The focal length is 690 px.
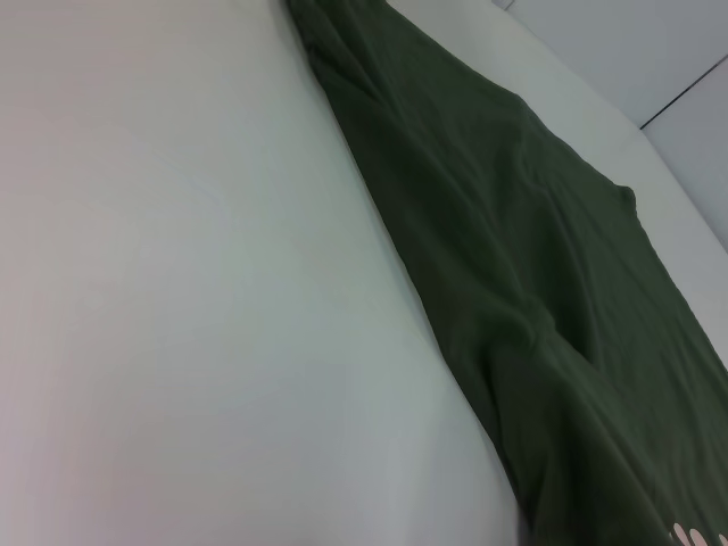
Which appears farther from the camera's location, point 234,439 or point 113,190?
point 113,190

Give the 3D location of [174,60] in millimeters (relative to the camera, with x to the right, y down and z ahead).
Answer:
(-86, -103, 330)

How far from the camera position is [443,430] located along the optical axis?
11.35 inches

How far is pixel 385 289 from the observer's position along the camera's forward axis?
0.33 meters

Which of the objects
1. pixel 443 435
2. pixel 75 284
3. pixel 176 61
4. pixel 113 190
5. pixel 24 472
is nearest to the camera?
pixel 24 472

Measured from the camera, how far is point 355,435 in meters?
0.25

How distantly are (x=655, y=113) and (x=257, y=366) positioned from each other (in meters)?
1.25

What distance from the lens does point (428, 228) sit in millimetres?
375

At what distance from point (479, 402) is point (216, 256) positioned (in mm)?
136

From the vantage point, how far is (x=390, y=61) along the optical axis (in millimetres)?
541

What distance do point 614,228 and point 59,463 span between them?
0.62m

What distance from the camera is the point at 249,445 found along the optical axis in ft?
0.71

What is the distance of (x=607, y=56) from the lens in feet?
3.88

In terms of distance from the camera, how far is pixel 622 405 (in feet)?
1.38

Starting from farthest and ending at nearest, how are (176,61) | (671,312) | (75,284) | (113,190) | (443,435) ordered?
(671,312)
(176,61)
(443,435)
(113,190)
(75,284)

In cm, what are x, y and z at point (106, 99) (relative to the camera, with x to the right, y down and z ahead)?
(-9.9, -7.1, 27.6)

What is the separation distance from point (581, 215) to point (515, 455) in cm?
39.8

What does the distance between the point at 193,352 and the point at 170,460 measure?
0.04m

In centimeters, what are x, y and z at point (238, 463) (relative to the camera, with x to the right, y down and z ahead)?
(-3.6, 5.6, 21.0)

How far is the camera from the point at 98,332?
0.20 m

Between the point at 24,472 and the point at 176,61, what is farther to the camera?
the point at 176,61

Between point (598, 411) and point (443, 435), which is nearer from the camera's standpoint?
point (443, 435)

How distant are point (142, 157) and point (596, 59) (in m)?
1.08
